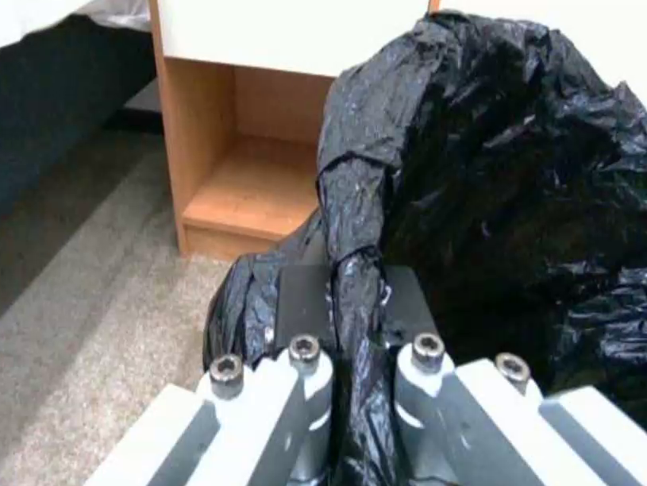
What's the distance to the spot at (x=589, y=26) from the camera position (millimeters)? Maybe 504mm.
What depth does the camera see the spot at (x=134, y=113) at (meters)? That's 1.056m.
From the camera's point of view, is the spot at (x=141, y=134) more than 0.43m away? yes
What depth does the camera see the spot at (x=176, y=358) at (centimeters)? Maybe 56.2cm.
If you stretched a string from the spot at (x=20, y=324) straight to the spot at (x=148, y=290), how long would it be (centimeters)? ~19.6cm
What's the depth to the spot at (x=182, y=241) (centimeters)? Depth: 70.2cm.
